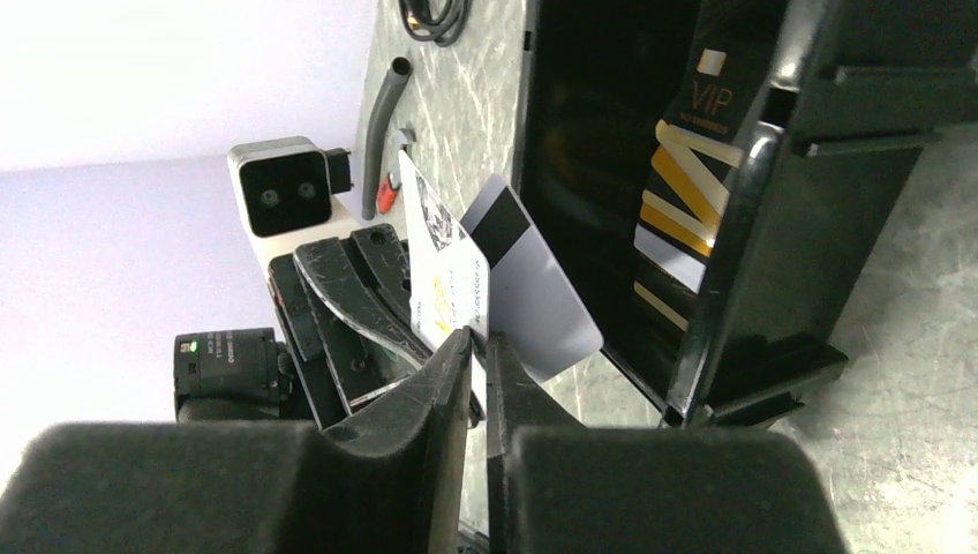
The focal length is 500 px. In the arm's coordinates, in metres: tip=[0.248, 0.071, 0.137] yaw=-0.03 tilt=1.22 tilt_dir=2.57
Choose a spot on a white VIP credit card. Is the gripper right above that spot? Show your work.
White VIP credit card: pixel (538, 311)
Going straight down, the gripper lands at: (779, 276)
Offset right in the image: about 0.014 m (as if seen from straight overhead; perspective puts the point's pixel left of the landing spot)
Offset up in the image: about 0.012 m (as if seen from straight overhead; perspective puts the point's pixel below the landing spot)
Image right, in the arm's axes = (cos(yaw), sin(yaw)) = (cos(-0.03), sin(-0.03)) = (1.000, -0.030)
Image up, in the arm's axes = (-sin(yaw), cos(yaw)) = (0.030, 1.000)
Move = offset right * image right + offset up * image up = 0.014 * (1.000, -0.030) + 0.012 * (0.030, 1.000) = (0.014, 0.012) m
Target = tip + move = (0.248, 0.071) + (0.014, 0.012) = (0.262, 0.083) m
Length of the move = sqrt(0.014^2 + 0.012^2) = 0.018 m
Lined up (within 0.02 m)? 0.018 < 0.02, so yes
